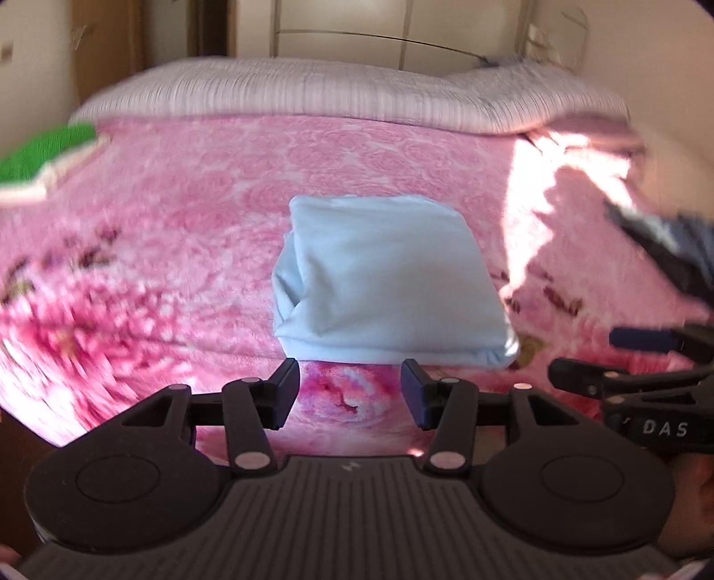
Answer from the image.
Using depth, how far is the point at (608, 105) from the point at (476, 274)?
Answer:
102.4 centimeters
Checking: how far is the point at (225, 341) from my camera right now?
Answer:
29.2 centimeters
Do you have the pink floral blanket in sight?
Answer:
yes
